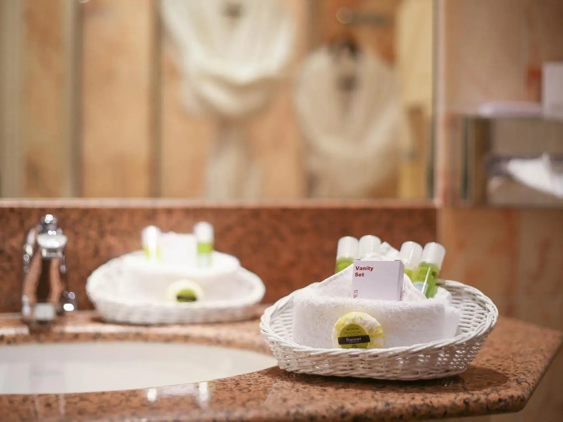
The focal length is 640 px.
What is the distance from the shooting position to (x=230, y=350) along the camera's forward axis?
1023 mm

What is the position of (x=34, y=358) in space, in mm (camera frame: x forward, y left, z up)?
(1040, 405, -242)

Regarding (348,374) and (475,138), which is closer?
(348,374)

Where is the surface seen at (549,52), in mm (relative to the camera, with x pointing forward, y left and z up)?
(1417, -594, 350)

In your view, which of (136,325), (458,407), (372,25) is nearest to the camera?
(458,407)

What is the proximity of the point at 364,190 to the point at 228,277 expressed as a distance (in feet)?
1.23

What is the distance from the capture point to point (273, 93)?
1.31 metres

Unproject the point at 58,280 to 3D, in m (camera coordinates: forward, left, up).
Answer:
(1.12, 0.40, -0.12)

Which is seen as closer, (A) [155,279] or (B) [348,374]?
(B) [348,374]

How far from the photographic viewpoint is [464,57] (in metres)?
1.38

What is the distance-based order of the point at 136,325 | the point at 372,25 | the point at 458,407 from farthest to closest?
the point at 372,25 → the point at 136,325 → the point at 458,407

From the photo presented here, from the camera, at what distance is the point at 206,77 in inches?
50.6

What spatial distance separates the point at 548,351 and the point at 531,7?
0.84 metres

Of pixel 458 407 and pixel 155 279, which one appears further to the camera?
pixel 155 279

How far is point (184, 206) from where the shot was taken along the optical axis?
126 cm

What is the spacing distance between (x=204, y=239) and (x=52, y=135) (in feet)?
1.18

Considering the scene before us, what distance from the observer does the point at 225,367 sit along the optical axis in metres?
1.02

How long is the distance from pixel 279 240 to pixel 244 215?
89 millimetres

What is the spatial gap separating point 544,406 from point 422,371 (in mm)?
852

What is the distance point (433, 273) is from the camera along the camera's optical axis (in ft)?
2.77

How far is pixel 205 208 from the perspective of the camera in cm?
127

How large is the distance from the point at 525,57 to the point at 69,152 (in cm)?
99

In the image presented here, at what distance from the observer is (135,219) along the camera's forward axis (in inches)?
49.0
